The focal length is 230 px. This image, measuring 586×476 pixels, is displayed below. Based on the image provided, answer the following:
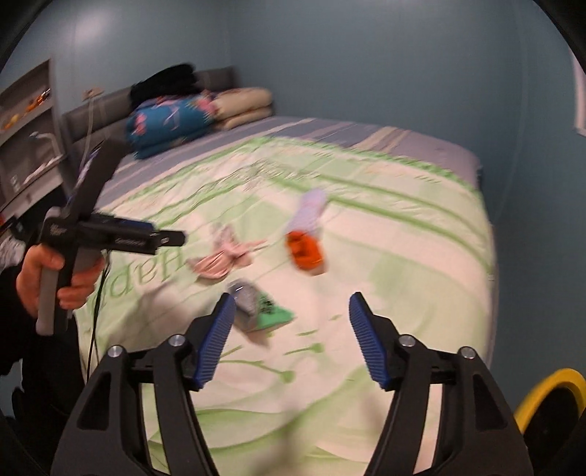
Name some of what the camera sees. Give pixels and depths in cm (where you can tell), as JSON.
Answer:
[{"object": "yellow-rimmed bin", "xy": [549, 392]}, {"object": "orange wrapper", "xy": [306, 251], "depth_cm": 33.0}, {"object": "wall shelf", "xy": [28, 119]}]

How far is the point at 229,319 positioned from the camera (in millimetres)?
109

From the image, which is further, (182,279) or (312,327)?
(182,279)

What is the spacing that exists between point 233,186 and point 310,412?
1.808 ft

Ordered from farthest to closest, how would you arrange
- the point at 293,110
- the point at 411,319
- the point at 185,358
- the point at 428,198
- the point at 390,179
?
the point at 293,110, the point at 390,179, the point at 428,198, the point at 411,319, the point at 185,358

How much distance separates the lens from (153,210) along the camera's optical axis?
531mm

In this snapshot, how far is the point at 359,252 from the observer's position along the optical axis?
13.36 inches

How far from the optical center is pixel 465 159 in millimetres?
858

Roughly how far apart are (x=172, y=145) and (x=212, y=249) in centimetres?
134.1

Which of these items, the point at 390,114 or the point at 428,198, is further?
the point at 390,114

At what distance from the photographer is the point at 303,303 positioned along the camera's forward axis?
27.7 cm

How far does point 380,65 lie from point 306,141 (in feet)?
2.973

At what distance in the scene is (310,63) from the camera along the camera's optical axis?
142.6 centimetres

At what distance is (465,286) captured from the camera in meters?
0.248

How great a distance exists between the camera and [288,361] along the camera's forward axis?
21.2 cm

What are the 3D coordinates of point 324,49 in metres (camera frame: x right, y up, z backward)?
(0.246, 1.469, -1.275)

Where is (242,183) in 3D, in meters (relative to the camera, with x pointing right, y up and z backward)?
(-0.139, 0.152, -0.596)

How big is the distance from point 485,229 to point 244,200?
1.881 ft
